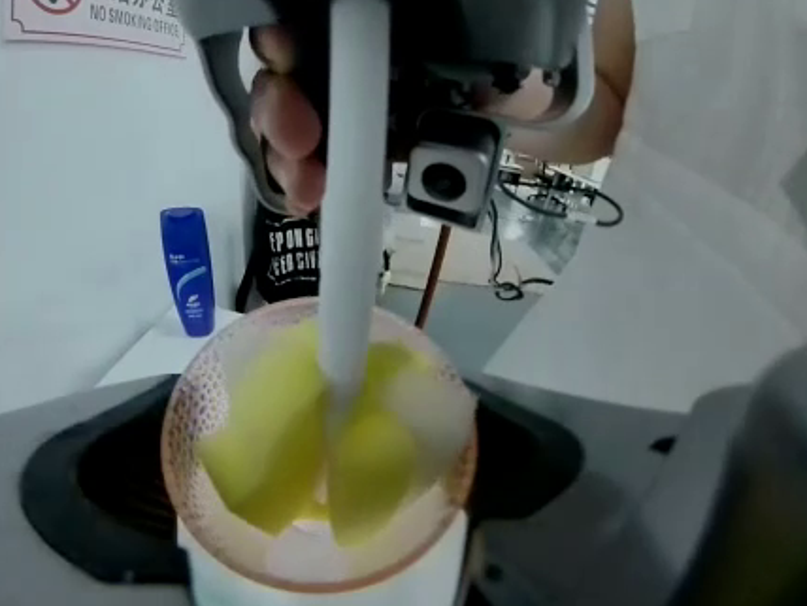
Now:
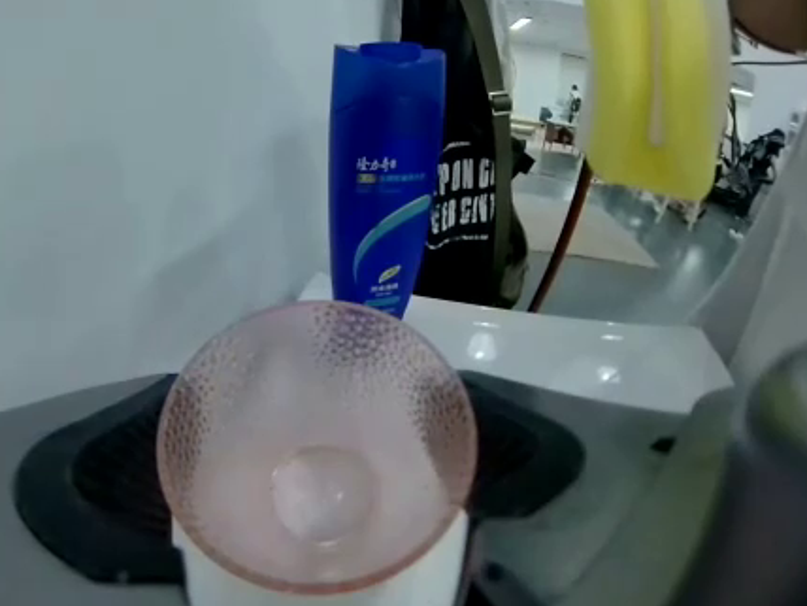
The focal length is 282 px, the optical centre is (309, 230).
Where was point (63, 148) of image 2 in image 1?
[70, 253]
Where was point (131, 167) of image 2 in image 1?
[91, 255]
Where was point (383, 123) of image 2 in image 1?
[176, 242]
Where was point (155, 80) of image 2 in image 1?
[98, 224]
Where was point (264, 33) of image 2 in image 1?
[148, 184]
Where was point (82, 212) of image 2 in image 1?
[76, 271]
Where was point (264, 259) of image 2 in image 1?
[150, 288]
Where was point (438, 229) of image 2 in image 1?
[279, 272]
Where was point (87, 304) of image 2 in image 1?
[75, 300]
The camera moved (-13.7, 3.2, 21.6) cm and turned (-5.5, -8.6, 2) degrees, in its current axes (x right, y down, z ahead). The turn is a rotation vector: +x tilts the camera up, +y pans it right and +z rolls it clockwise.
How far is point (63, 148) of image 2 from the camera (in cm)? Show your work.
In image 1: (70, 253)
Lens distortion: too large to triangulate
Estimated depth ~ 7.0 cm
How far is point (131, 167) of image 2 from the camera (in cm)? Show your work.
In image 1: (91, 255)
Lens distortion: too large to triangulate
Estimated depth ~ 9.4 cm
